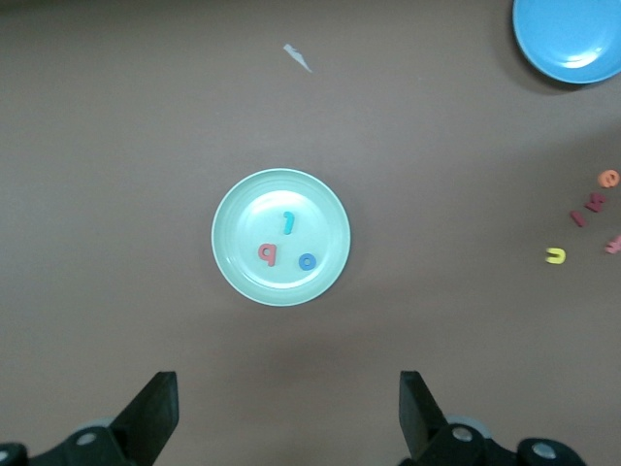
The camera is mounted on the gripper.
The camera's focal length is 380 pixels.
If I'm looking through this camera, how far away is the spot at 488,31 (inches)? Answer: 22 inches or so.
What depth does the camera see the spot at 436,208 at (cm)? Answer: It's roughly 56 centimetres from the lens.
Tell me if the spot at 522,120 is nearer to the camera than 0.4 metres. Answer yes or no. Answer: No
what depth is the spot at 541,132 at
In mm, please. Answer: About 560 millimetres from the camera.
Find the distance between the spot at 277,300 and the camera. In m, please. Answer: Around 0.55 metres.
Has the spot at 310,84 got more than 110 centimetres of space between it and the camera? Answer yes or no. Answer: No
